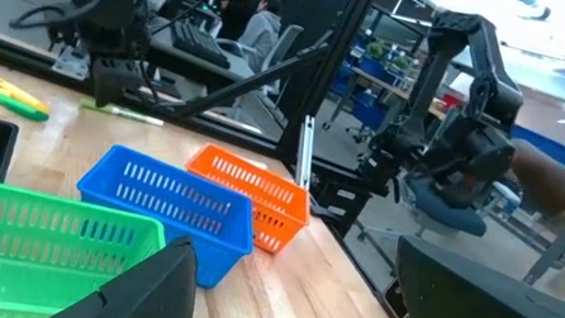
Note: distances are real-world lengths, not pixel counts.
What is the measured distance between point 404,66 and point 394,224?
5.119 ft

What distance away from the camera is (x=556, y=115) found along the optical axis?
4018mm

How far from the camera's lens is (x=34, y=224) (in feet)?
0.91

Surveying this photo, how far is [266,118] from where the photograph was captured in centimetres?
95.6

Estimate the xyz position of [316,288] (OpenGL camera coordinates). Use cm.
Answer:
(3.6, -14.3, -45.0)

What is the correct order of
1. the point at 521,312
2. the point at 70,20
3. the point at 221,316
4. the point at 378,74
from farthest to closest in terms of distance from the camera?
1. the point at 378,74
2. the point at 70,20
3. the point at 221,316
4. the point at 521,312

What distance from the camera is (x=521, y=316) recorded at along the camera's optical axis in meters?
0.07

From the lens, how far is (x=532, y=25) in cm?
396.7

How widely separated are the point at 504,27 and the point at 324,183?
13.167ft

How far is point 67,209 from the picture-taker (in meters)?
0.28

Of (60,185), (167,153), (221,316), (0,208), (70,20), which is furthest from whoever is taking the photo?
(167,153)

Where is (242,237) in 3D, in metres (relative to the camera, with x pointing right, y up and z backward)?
(-0.037, -0.072, -0.373)

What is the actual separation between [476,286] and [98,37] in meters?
0.51

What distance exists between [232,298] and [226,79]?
0.86 m

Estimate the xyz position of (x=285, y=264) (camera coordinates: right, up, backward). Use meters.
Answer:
(0.003, -0.121, -0.466)

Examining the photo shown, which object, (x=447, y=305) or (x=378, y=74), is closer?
(x=447, y=305)

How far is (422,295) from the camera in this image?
9.2cm

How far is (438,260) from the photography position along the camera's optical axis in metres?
0.09

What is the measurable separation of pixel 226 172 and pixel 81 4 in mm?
265

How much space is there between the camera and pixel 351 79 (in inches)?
141.39

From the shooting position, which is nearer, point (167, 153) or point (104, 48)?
point (104, 48)

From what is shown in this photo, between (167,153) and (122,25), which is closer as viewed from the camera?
(122,25)

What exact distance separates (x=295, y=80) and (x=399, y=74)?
286.9 cm
